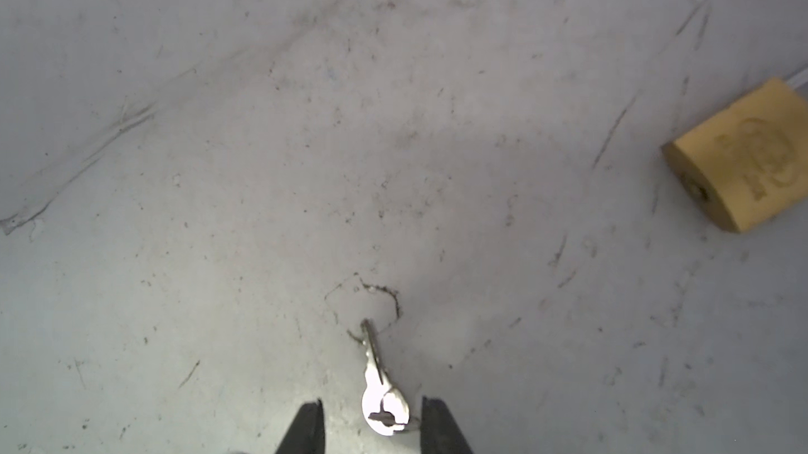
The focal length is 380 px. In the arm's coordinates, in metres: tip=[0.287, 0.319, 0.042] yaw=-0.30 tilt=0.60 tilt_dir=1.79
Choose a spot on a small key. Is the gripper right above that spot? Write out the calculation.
Small key: at (384, 405)
Going straight down, the gripper lands at: (389, 381)
Error right in the picture ≈ -0.002 m
Error up in the picture ≈ -0.008 m
Picture right, in the arm's axes = (cos(yaw), sin(yaw)) = (cos(-0.30), sin(-0.30)) = (0.955, -0.296)
Picture up, in the arm's axes = (-sin(yaw), cos(yaw)) = (0.296, 0.955)
Move = error right × picture right + error up × picture up = -0.002 × (0.955, -0.296) + (-0.008) × (0.296, 0.955) = (-0.004, -0.007) m
Target = tip + move = (0.287, 0.319) + (-0.004, -0.007) = (0.283, 0.312) m
Length of the move = √((-0.004)² + (-0.007)²) = 0.008 m
Lined up (within 0.02 m)? 0.008 < 0.02, so yes
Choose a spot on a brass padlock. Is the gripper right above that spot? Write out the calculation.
Brass padlock: at (763, 152)
Going straight down, the gripper lands at: (389, 381)
Error right in the picture ≈ 0.089 m
Error up in the picture ≈ 0.060 m
Picture right, in the arm's axes = (cos(yaw), sin(yaw)) = (cos(-0.30), sin(-0.30)) = (0.955, -0.296)
Picture up, in the arm's axes = (-sin(yaw), cos(yaw)) = (0.296, 0.955)
Move = error right × picture right + error up × picture up = 0.089 × (0.955, -0.296) + 0.060 × (0.296, 0.955) = (0.103, 0.031) m
Target = tip + move = (0.287, 0.319) + (0.103, 0.031) = (0.390, 0.350) m
Length of the move = √(0.103² + 0.031²) = 0.108 m
Lined up (within 0.02 m)? 0.108 ≥ 0.02, so no
